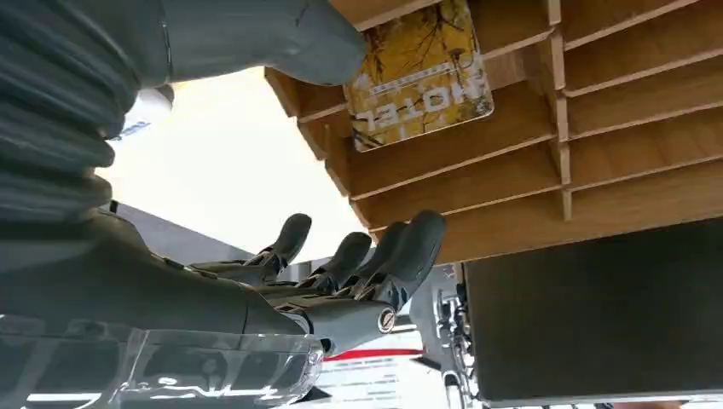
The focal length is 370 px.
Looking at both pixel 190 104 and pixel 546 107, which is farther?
pixel 190 104

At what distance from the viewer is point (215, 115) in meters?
0.294

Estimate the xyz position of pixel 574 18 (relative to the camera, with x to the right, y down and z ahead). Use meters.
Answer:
(0.080, -0.071, 0.137)

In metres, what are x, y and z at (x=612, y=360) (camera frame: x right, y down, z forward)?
(0.111, 0.068, 0.161)

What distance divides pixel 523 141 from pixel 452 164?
3.3 cm

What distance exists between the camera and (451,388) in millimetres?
1919

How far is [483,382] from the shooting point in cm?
17.9

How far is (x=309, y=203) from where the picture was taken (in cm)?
46.4

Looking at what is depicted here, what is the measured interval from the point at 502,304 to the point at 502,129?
9.5 cm

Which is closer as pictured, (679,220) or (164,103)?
(679,220)

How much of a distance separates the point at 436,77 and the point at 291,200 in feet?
1.098

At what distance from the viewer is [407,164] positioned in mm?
187

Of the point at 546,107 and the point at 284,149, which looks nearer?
the point at 546,107

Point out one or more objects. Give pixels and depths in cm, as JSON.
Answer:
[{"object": "card", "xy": [418, 77], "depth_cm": 14.7}]

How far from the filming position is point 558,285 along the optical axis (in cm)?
19.2

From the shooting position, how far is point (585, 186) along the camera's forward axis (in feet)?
0.576

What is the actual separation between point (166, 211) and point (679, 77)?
46.7 centimetres

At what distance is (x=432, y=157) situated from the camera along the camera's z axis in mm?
182
